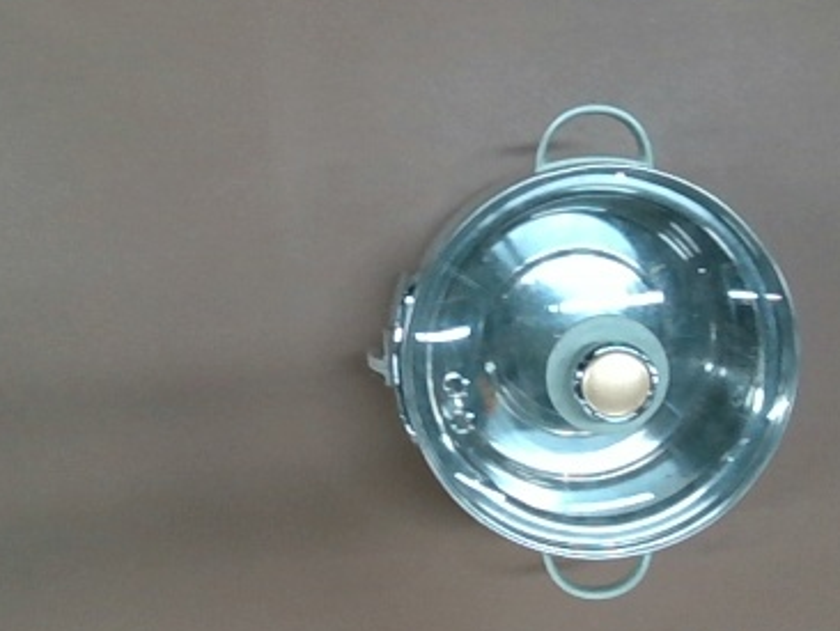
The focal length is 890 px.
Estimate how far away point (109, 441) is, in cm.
65.6
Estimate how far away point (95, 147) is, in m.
0.63
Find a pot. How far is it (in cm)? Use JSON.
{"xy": [588, 361], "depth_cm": 48.3}
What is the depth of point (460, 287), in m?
0.57
